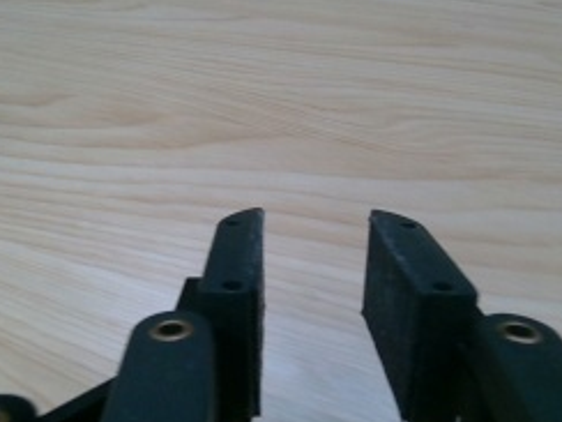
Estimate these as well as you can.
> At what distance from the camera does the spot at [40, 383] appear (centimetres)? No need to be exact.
15cm.
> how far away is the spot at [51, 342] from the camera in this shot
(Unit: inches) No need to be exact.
6in.
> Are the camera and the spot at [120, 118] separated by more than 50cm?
No.
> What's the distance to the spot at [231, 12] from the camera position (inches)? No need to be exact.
12in.
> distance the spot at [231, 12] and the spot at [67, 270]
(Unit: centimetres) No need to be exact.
20cm.
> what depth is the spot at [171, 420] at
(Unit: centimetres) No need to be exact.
5cm.
